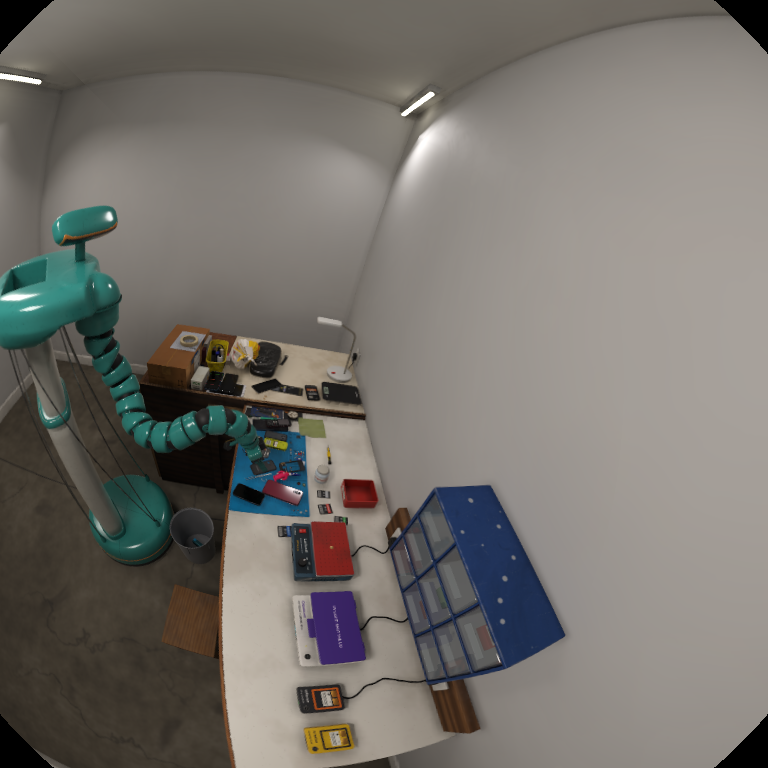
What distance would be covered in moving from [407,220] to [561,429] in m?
1.369

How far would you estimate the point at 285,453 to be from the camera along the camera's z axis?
1.235 m

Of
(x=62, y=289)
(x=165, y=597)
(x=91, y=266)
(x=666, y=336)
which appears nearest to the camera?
(x=666, y=336)

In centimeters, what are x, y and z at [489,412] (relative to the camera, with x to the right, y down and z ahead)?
(26.2, 7.1, 72.5)

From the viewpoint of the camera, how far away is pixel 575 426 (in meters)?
0.482

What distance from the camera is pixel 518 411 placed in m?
0.632

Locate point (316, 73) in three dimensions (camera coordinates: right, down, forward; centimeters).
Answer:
(-41.9, -192.9, 115.7)

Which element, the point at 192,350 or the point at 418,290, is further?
the point at 192,350

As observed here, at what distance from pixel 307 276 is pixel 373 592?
6.824ft

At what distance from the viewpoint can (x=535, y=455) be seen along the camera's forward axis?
56.3cm

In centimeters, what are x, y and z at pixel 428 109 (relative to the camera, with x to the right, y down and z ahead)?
(28.8, -177.7, 139.7)

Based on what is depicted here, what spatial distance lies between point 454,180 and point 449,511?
46.48 inches

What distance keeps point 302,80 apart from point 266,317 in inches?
73.44

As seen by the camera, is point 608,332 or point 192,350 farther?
point 192,350

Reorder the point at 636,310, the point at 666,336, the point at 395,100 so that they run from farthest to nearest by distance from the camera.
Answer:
the point at 395,100, the point at 636,310, the point at 666,336

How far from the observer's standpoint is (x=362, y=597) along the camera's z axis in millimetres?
821

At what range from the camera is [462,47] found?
0.640m

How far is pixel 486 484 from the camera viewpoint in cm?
68.8

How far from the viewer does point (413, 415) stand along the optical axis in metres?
1.115

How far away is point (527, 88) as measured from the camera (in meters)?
0.584

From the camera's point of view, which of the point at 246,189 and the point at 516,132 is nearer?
the point at 516,132

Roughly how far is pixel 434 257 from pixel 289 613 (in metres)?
1.344

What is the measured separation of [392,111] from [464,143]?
1125 mm
